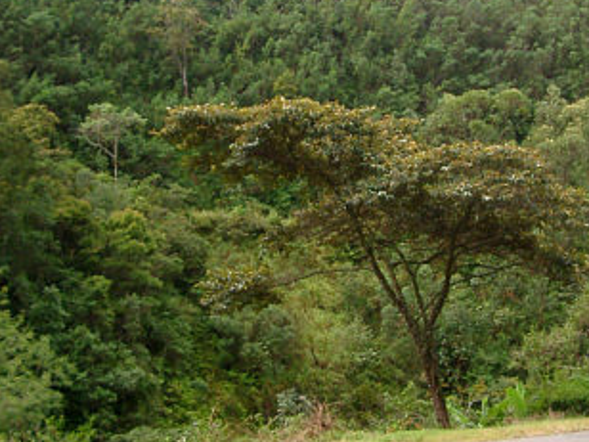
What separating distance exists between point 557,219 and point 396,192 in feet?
10.2

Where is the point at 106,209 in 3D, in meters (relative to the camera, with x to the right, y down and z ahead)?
(-7.29, -0.48, 33.15)

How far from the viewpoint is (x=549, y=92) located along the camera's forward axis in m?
49.6

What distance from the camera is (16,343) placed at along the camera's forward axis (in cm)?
2117

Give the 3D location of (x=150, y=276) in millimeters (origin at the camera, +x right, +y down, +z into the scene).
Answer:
(-5104, 1940, 30417)

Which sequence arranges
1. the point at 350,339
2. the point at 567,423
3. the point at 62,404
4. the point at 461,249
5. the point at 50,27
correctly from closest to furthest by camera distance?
the point at 567,423
the point at 461,249
the point at 62,404
the point at 350,339
the point at 50,27

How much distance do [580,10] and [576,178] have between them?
24179 mm

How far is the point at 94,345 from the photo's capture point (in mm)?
27310

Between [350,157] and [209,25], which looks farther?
[209,25]

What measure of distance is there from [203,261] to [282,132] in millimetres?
20430

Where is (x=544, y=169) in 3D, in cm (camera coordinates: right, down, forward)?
(469, -96, 1534)

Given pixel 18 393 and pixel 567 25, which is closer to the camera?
pixel 18 393

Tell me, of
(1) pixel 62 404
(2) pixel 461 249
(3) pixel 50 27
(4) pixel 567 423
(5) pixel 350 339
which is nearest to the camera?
(4) pixel 567 423

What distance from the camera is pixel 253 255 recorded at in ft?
117

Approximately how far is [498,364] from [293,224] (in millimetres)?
12673

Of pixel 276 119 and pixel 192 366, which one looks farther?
pixel 192 366

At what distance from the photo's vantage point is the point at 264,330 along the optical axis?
33.2m

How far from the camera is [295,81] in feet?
177

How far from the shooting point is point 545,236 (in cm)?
1703

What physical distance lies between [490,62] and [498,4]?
249 inches

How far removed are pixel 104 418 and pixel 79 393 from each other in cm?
106

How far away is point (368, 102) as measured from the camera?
184 feet

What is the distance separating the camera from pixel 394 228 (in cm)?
1602
